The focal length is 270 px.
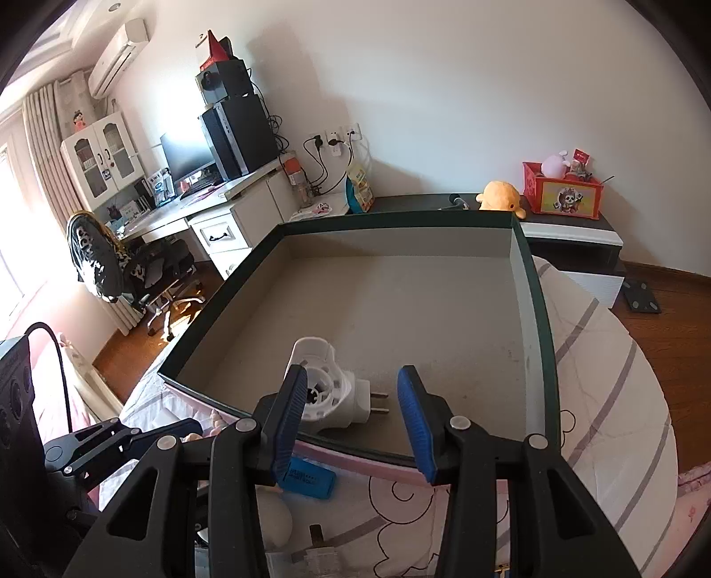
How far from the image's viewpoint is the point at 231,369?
9.42 inches

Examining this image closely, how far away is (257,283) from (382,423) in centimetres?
20.6

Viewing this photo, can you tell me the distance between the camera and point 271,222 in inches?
44.89

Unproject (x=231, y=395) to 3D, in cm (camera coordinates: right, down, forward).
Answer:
(-10.5, 8.0, 21.7)

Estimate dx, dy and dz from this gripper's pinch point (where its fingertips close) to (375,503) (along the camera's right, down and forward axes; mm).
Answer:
(14, 84, 4)

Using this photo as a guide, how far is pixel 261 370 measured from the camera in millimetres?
231

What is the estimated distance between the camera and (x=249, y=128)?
0.970 meters

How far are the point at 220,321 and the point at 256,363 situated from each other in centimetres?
5.8

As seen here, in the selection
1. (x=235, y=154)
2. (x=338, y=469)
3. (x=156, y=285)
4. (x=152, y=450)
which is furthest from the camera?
(x=156, y=285)

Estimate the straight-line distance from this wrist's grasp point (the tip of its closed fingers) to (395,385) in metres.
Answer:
0.072

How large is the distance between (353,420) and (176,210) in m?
1.377

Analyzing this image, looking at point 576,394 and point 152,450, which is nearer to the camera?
point 152,450

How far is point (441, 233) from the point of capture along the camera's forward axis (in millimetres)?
268

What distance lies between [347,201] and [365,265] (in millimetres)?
926

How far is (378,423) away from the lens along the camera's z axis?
171mm

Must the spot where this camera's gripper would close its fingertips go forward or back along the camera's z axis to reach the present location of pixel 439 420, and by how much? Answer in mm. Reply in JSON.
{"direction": "back", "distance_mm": 50}

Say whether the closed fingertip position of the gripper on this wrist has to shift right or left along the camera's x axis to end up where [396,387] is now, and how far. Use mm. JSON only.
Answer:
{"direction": "right", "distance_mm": 32}

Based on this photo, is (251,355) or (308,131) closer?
(251,355)

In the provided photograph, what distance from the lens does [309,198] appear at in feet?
4.206

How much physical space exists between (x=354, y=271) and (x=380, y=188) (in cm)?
108.8

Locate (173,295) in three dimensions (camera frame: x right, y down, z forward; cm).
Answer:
(-121.6, -6.4, 161.1)

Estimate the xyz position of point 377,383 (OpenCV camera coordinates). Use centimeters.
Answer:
(2.0, 5.8, 19.5)

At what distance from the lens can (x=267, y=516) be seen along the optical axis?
11.6 cm

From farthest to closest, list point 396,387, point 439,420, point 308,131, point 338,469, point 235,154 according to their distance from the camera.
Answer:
1. point 308,131
2. point 235,154
3. point 396,387
4. point 338,469
5. point 439,420

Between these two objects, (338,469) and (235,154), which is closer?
(338,469)

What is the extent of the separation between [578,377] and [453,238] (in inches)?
7.21

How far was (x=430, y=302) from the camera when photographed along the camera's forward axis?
0.794 ft
